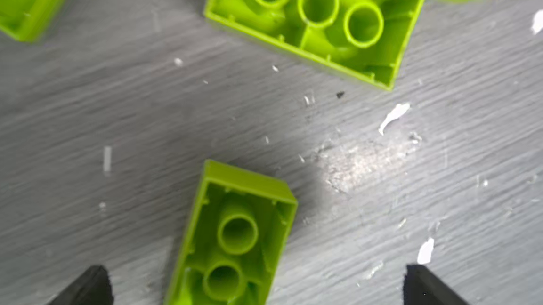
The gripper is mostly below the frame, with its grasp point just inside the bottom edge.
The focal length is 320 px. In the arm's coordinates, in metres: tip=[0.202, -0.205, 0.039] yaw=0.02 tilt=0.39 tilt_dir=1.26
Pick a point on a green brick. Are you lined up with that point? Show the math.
Green brick: at (359, 20)
Where the gripper would land: (245, 261)
Error right in the picture ≈ 0.040 m
Error up in the picture ≈ 0.076 m
Picture right, in the arm's axes = (cos(yaw), sin(yaw)) = (cos(0.02), sin(0.02)) = (1.000, 0.020)
Picture up, in the arm's axes = (-sin(yaw), cos(yaw)) = (-0.020, 1.000)
Move = error right * picture right + error up * picture up = 0.040 * (1.000, 0.020) + 0.076 * (-0.020, 1.000) = (0.038, 0.077) m
Target = tip + move = (0.202, -0.205) + (0.038, 0.077) = (0.240, -0.128) m
Length of the move = sqrt(0.038^2 + 0.077^2) = 0.086 m
Lined up (within 0.02 m)? 0.086 >= 0.02, so no
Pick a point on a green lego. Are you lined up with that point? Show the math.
Green lego: at (243, 213)
Where the gripper would land: (245, 261)
Error right in the picture ≈ -0.001 m
Error up in the picture ≈ 0.017 m
Picture right, in the arm's axes = (cos(yaw), sin(yaw)) = (cos(0.02), sin(0.02)) = (1.000, 0.020)
Picture up, in the arm's axes = (-sin(yaw), cos(yaw)) = (-0.020, 1.000)
Move = error right * picture right + error up * picture up = -0.001 * (1.000, 0.020) + 0.017 * (-0.020, 1.000) = (-0.001, 0.017) m
Target = tip + move = (0.202, -0.205) + (-0.001, 0.017) = (0.201, -0.188) m
Length of the move = sqrt((-0.001)^2 + 0.017^2) = 0.017 m
Lined up (within 0.02 m)? 0.017 < 0.02, so yes
